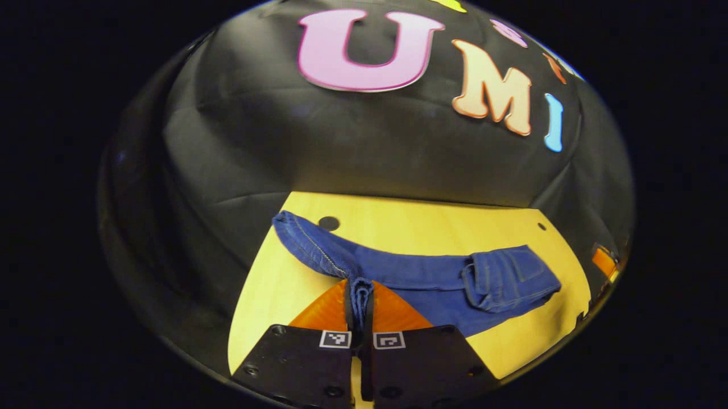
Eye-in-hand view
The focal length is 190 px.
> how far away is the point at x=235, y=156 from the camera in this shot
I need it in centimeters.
About 42.1 cm
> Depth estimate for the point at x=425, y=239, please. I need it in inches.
About 16.8 in
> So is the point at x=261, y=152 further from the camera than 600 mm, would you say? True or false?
False
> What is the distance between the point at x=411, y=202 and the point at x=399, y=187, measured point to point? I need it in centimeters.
About 7.6 cm
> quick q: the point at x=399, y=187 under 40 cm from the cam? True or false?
False
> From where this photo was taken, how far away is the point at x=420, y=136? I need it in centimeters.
About 40.7 cm
